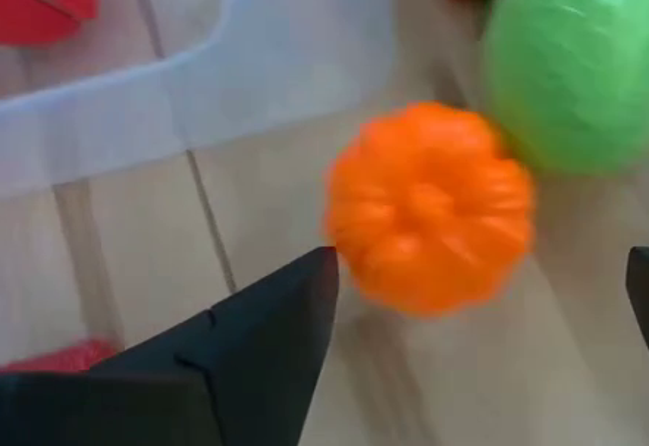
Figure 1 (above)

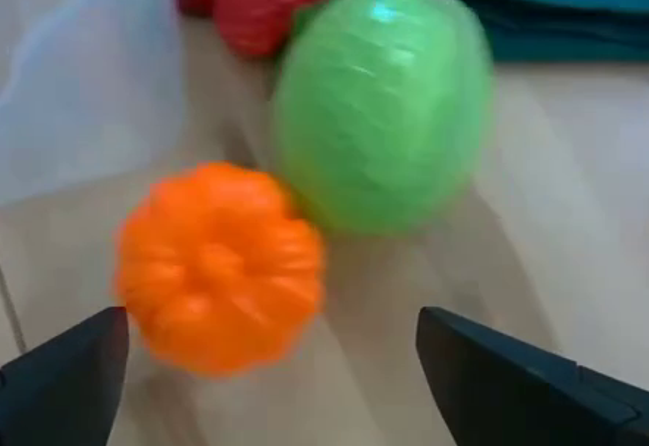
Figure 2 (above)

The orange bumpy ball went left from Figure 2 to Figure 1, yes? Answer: No.
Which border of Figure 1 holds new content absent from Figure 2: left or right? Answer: Left.
